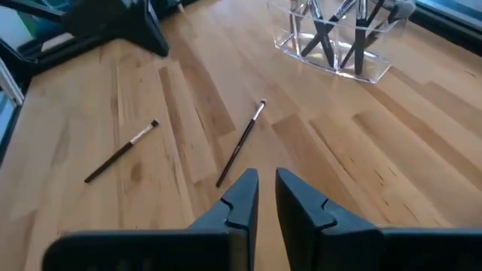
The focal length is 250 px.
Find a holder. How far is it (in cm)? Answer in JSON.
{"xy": [297, 27], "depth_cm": 37.4}
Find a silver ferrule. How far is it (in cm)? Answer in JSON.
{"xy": [149, 127], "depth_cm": 38.3}
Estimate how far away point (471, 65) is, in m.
0.302
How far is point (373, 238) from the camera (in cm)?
3.8
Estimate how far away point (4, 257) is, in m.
0.312
